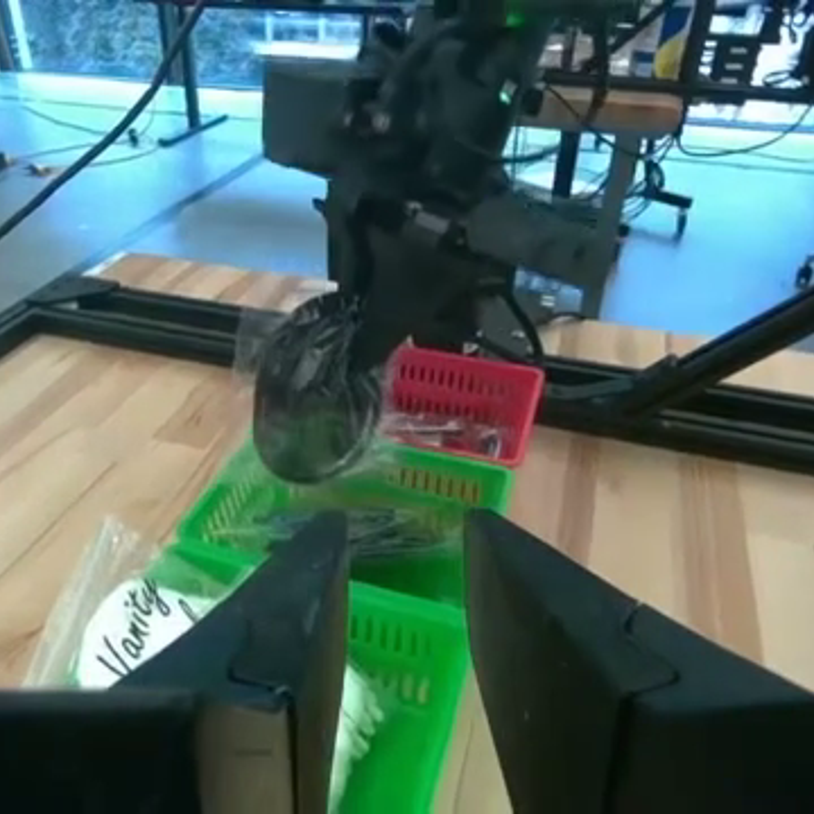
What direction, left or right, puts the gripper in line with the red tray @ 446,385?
Right
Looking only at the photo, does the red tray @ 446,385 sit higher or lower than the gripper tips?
Higher
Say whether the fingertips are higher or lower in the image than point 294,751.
Higher
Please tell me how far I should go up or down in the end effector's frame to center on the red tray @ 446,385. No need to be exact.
Down 10 centimeters
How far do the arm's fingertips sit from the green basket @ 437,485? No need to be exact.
32 centimeters
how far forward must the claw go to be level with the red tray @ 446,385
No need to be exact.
40 centimeters
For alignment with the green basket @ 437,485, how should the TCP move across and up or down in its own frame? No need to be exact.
Right 4 centimeters, then down 13 centimeters
